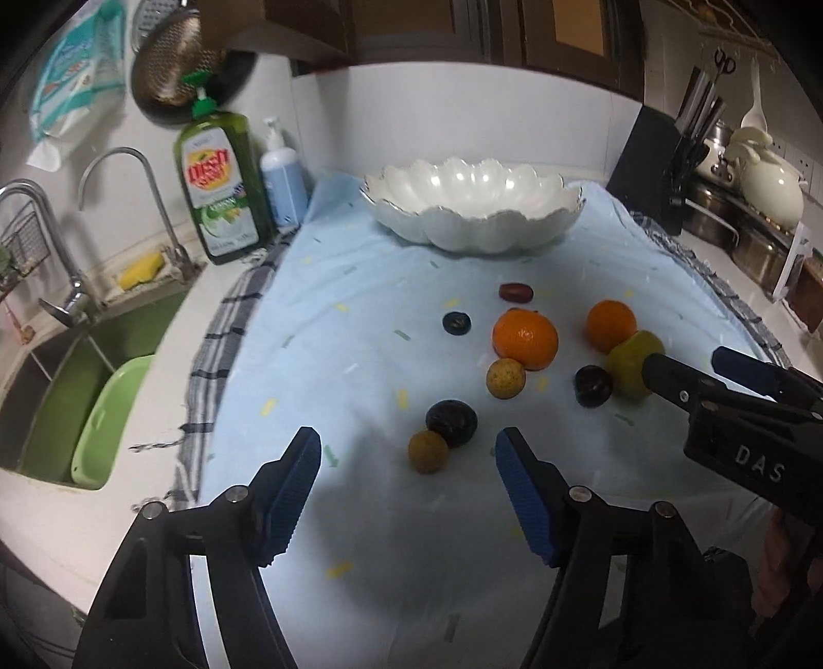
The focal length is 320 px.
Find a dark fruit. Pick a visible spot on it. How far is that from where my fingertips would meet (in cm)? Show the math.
Where the fingertips would meet: pixel (407, 432), depth ≈ 13.1 cm
Dark fruit: pixel (452, 419), depth ≈ 17.2 cm
Forward = object depth - fingertip depth = 17.2 - 13.1 = 4.1 cm
Right of the fingertips ≈ 2.5 cm
Down from the fingertips ≈ 0.4 cm
Total distance = √(forward² + right² + down²) = √(4.1² + 2.5² + 0.4²) = 4.8 cm
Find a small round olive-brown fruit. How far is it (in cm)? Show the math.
Pixel: (427, 446)
Opposite edges: (410, 460), (446, 442)
Size in pixels = √((446 - 410)² + (460 - 442)²) = 40 px
True size ≈ 2.1 cm
Depth = focal length × true size / size in pixels = 320 × 2.1 / 40 = 16.8 cm
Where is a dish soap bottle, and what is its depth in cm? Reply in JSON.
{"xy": [221, 182], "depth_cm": 32.3}
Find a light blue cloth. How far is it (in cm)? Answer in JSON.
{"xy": [401, 567], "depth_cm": 12.9}
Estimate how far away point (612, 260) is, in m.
0.325
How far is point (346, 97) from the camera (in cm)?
36.6
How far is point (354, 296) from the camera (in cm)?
29.3
